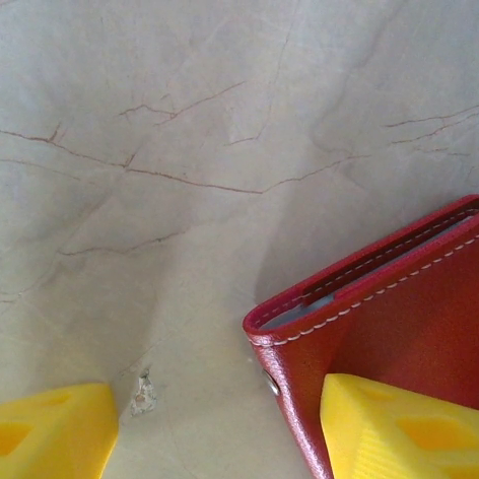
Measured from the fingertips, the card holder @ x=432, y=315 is 5.4cm away.
